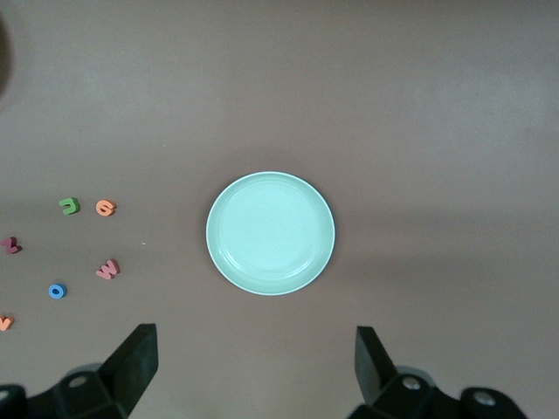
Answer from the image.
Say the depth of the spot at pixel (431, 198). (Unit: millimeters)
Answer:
Around 533 mm.
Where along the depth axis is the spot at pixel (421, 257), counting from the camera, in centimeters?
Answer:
Around 55.2 cm.
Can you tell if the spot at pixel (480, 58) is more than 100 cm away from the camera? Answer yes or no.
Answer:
No.
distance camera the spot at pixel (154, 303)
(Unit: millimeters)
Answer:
Around 573 mm.
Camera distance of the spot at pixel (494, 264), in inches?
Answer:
Around 21.8 in.
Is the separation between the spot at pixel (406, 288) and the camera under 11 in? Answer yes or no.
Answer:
No.
